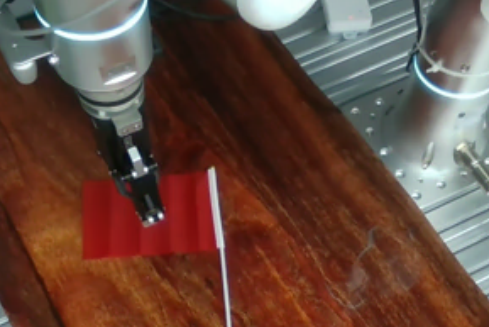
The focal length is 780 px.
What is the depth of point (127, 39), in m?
0.702
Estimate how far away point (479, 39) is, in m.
0.984
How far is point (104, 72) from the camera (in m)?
0.719
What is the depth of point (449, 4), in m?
0.980
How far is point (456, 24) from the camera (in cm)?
98.3
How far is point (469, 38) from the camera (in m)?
0.986
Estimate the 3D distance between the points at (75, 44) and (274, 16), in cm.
18.7
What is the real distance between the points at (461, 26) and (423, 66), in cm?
10.5
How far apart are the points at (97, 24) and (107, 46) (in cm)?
3.1
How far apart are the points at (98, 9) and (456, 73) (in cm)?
55.8
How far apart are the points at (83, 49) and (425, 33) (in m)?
0.535
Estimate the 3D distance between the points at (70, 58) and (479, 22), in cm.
52.3
